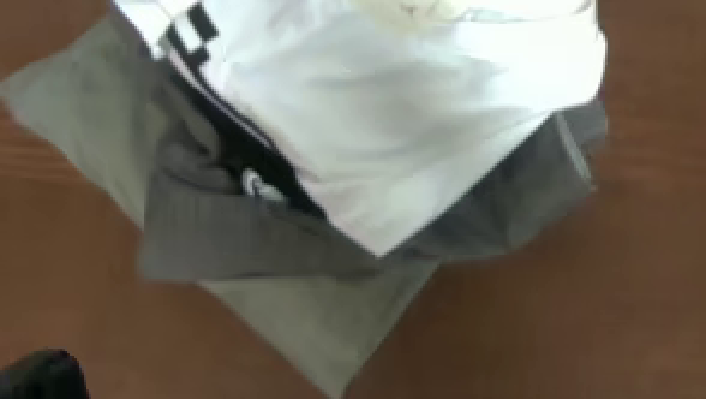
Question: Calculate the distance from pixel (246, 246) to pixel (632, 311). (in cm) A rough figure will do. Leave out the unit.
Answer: 23

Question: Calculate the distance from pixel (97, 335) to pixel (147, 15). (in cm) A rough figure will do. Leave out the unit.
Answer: 18

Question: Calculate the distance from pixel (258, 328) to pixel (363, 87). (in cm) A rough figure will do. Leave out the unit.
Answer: 15

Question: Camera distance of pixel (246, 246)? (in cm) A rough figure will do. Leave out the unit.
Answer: 42

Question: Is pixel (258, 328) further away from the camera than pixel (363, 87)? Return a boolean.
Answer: true

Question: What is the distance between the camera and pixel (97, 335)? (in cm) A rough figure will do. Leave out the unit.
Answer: 47

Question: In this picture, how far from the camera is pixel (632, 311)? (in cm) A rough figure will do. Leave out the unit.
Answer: 46

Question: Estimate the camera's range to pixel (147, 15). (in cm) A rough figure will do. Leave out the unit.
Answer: 40

